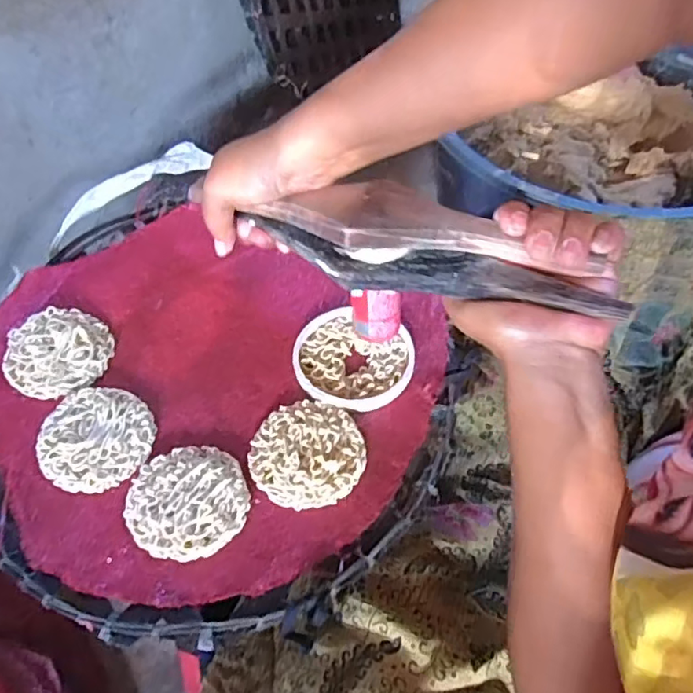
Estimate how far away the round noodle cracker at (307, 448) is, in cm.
39.7
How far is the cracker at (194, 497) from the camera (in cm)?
37.9
